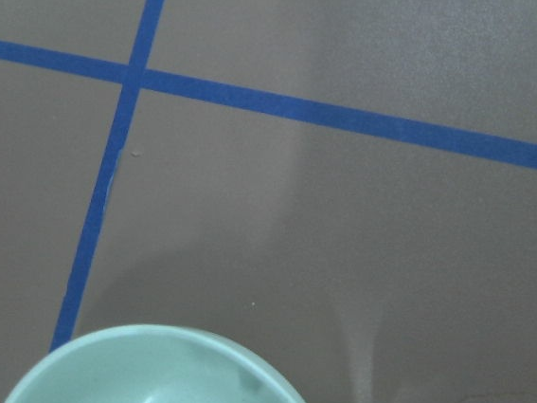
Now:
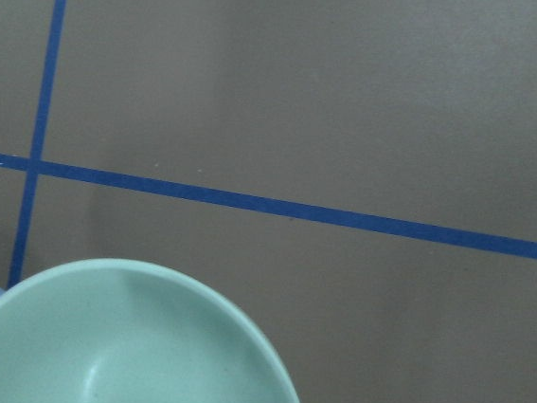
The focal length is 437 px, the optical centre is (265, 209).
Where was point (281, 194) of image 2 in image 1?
out of view
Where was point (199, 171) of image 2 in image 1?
out of view
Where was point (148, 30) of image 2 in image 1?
out of view
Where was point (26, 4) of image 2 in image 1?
out of view
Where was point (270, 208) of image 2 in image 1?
out of view
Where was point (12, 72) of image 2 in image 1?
out of view
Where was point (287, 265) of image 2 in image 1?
out of view
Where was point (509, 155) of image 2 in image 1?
out of view
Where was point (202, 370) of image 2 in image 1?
out of view
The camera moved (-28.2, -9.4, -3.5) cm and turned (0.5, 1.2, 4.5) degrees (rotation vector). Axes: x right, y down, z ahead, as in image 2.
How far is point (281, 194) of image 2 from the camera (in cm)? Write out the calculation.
In image 1: out of view, so can't triangulate
Depth by eye ~ 29.4 cm
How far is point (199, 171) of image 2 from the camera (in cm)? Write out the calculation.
In image 1: out of view, so can't triangulate
Depth by eye ~ 30.6 cm
